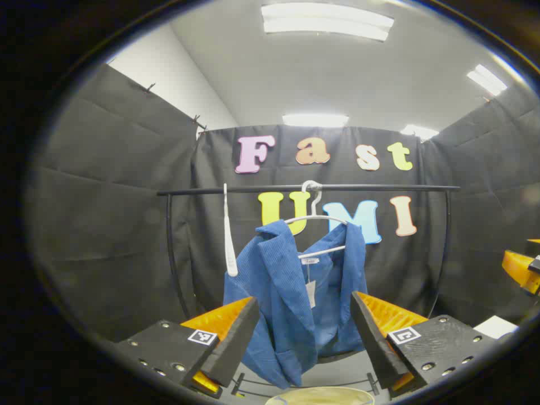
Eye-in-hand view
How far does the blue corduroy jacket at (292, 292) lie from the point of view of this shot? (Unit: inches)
11.8
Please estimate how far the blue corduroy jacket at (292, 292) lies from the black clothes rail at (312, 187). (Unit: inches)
11.0
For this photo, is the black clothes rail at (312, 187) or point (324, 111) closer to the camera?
black clothes rail at (312, 187)
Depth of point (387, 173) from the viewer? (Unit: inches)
36.0
